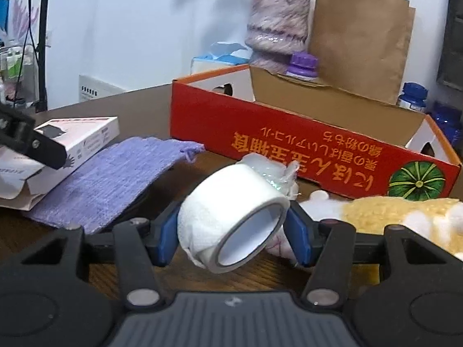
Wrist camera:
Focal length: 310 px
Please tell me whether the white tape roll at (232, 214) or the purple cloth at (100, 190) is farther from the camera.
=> purple cloth
